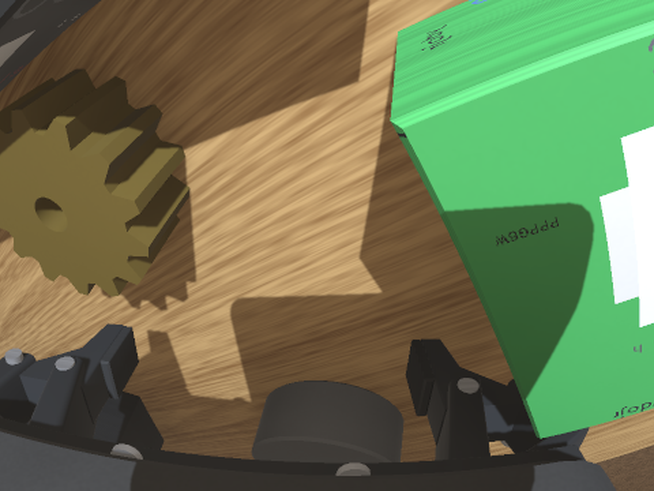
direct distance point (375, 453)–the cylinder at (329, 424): 16 millimetres
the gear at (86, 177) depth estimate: 69 millimetres
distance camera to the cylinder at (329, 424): 120 millimetres
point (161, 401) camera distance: 168 millimetres
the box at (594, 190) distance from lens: 36 millimetres
